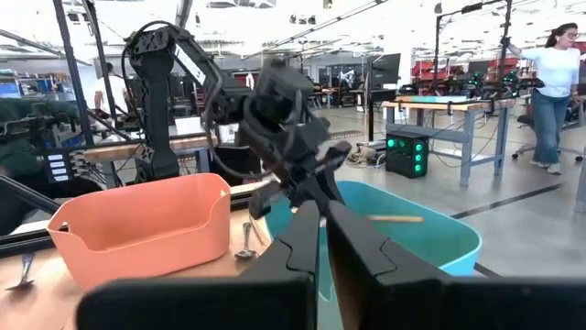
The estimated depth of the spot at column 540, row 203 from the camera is 2.41 metres.
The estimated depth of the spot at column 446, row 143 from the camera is 3.35 metres.
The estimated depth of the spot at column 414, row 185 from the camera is 2.96 metres.
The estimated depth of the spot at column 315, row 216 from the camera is 0.09 metres.
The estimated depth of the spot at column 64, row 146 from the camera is 1.71 metres.
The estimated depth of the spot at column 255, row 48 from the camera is 5.12 metres.
